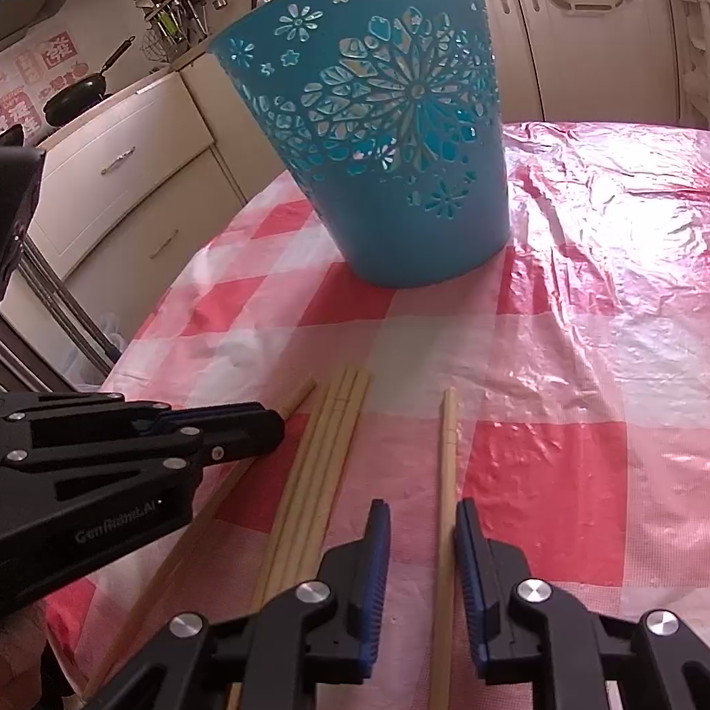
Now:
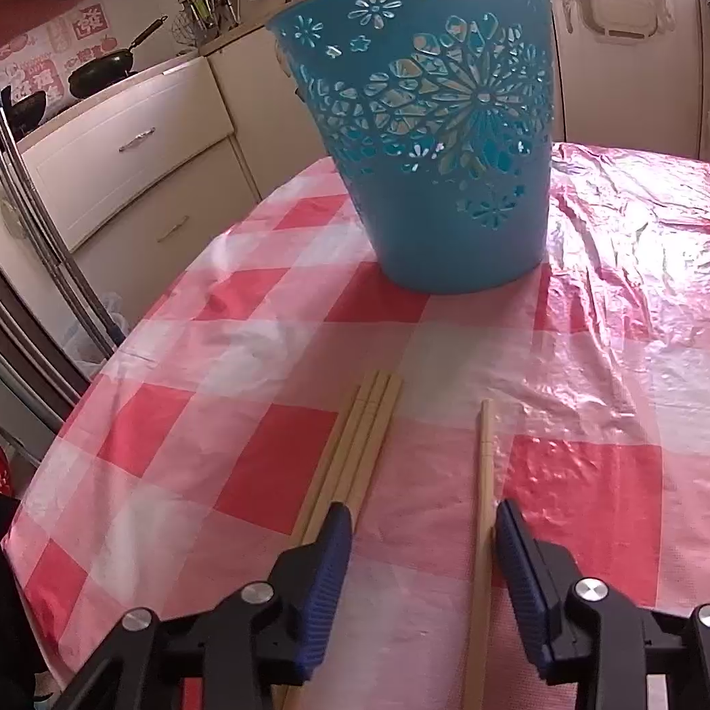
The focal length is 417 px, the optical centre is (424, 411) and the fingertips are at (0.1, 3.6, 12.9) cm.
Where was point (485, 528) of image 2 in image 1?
[448, 516]
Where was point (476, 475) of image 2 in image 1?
[439, 464]
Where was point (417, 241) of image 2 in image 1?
[377, 238]
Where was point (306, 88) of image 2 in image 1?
[251, 105]
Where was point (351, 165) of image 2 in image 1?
[303, 173]
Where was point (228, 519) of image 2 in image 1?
[217, 523]
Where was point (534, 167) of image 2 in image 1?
[483, 152]
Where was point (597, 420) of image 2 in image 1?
[560, 400]
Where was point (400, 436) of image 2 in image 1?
[367, 430]
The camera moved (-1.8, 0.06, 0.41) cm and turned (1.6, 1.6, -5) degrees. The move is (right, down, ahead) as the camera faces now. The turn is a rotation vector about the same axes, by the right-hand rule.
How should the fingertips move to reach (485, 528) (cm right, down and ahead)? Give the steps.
In image 1: (448, 516)
Lens distortion: small
Without the rotation = (448, 516) rotated by (-1.6, -1.6, 5) degrees = (427, 530)
Parallax in x = 427 − 485 = -58 px
Pixels from centre = 427 − 424 = 3 px
Depth = (focal length × move right − pixels from centre × move ahead) ÷ parallax = (417 × (-1.8) − 3 × 0.41) ÷ (-58) = (-750.6 − 1.23) ÷ (-58) = -751.83 ÷ (-58) = 13.0 cm
Right of the camera ≈ 2.0 cm
Down from the camera ≈ 3.8 cm
Offset = (right, down, depth) − fingertips = (2.0, 3.8, 13.0) − (0.1, 3.6, 12.9) = (1.9, 0.2, 0.1) cm
Between the fingers? yes
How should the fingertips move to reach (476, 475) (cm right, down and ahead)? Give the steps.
In image 1: (439, 464)
Lens distortion: small
Without the rotation = (439, 464) rotated by (-1.6, -1.6, 5) degrees = (422, 476)
Parallax in x = 422 − 476 = -54 px
Pixels from centre = 422 − 424 = -2 px
Depth = (focal length × move right − pixels from centre × move ahead) ÷ parallax = (417 × (-1.8) − (-2) × 0.41) ÷ (-54) = (-750.6 − (-0.82)) ÷ (-54) = -749.78 ÷ (-54) = 13.9 cm
Right of the camera = (x − centre x) × depth ÷ focal length = (476 − 424) × 13.9 ÷ 417 = 1.7 cm
Down from the camera = (y − centre y) × depth ÷ focal length = (475 − 411) × 13.9 ÷ 417 = 2.1 cm
Offset = (right, down, depth) − fingertips = (1.7, 2.1, 13.9) − (0.1, 3.6, 12.9) = (1.6, -1.5, 1.0) cm
Between the fingers? maybe
